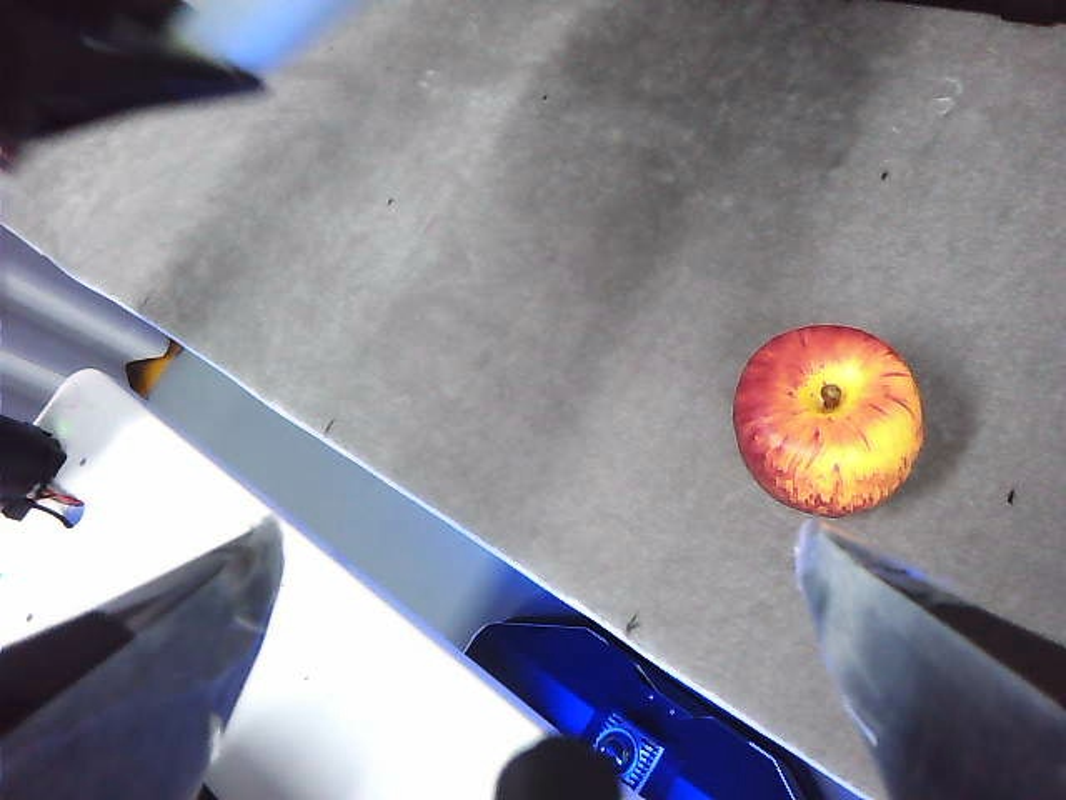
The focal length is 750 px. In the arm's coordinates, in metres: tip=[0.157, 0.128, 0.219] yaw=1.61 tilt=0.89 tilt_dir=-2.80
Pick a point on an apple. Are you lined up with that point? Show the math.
Apple: at (826, 404)
Spot straight below the gripper: (722, 679)
Offset right in the picture ≈ 0.056 m
Offset up in the picture ≈ 0.088 m
Picture right, in the arm's axes = (cos(yaw), sin(yaw)) = (cos(1.61), sin(1.61)) = (-0.039, 0.999)
Picture up, in the arm's axes = (-sin(yaw), cos(yaw)) = (-0.999, -0.039)
Move = offset right × picture right + offset up × picture up = 0.056 × (-0.039, 0.999) + 0.088 × (-0.999, -0.039) = (-0.090, 0.053) m
Target = tip + move = (0.157, 0.128) + (-0.090, 0.053) = (0.067, 0.181) m
Distance to move = √((-0.090)² + 0.053²) = 0.104 m
Lined up (within 0.02 m)? 0.104 ≥ 0.02, so no
